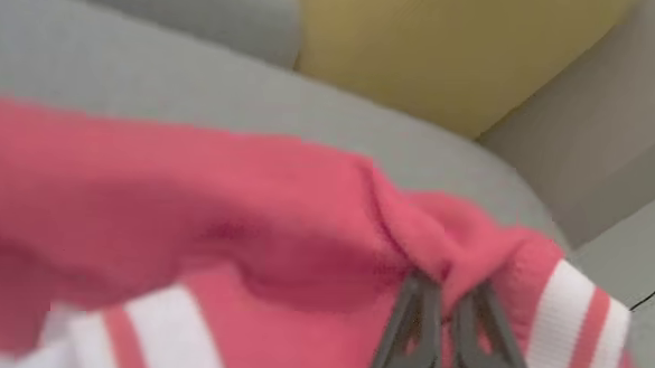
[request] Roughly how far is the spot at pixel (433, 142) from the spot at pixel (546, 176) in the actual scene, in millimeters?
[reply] Roughly 275 millimeters.
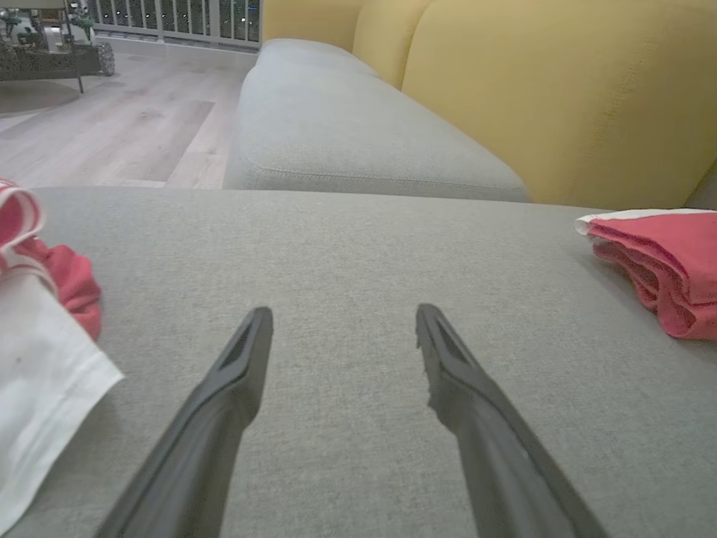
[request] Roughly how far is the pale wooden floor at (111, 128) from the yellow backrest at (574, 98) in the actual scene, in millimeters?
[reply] Roughly 1782 millimeters.
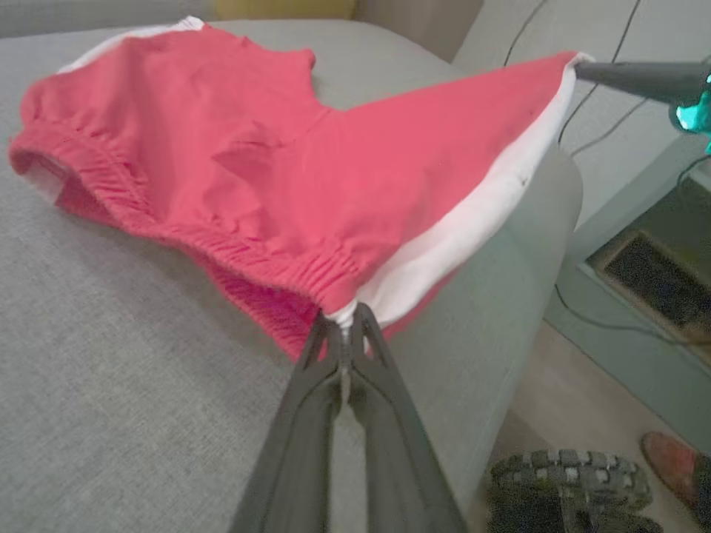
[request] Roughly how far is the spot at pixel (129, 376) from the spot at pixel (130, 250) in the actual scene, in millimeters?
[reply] Roughly 70 millimeters.
